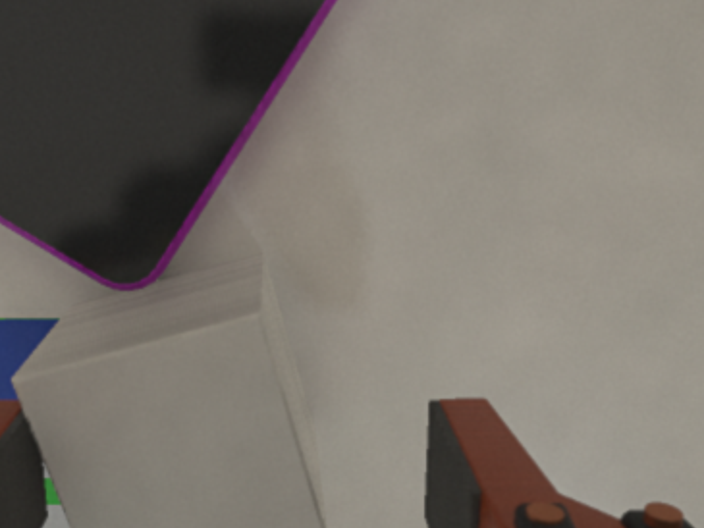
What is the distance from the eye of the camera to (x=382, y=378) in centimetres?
18.4

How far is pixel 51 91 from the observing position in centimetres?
15.3

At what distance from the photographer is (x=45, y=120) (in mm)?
154

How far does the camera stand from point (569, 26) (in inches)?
6.62

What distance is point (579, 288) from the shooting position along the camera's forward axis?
0.600 feet

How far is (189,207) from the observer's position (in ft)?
0.53

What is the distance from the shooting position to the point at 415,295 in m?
0.18

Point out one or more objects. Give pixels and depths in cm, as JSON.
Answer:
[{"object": "cube", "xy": [176, 424], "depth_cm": 13.4}, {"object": "phone", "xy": [128, 12], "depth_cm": 15.0}]

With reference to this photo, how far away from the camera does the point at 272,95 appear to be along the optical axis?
0.16 metres
